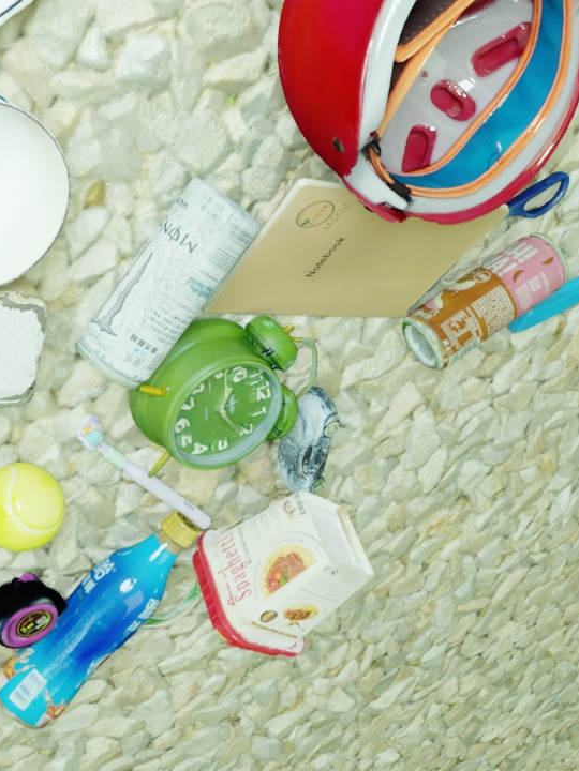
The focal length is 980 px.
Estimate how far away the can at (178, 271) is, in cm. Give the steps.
Opposite edges: (229, 199), (104, 375)
Actual size ≈ 15.1 cm
Apparent size = √((229 - 104)² + (375 - 199)²) = 216 px
Depth = focal length · actual size / apparent size = 980 · 15.1 / 216 = 68.5 cm
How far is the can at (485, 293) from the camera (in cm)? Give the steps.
Opposite edges: (411, 350), (559, 251)
Actual size ≈ 15.8 cm
Apparent size = √((559 - 411)² + (350 - 251)²) = 178 px
Depth = focal length · actual size / apparent size = 980 · 15.8 / 178 = 87.0 cm
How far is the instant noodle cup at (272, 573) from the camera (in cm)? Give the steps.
Opposite edges: (208, 615), (362, 545)
Actual size ≈ 14.9 cm
Apparent size = √((362 - 208)² + (615 - 545)²) = 169 px
Depth = focal length · actual size / apparent size = 980 · 14.9 / 169 = 86.4 cm
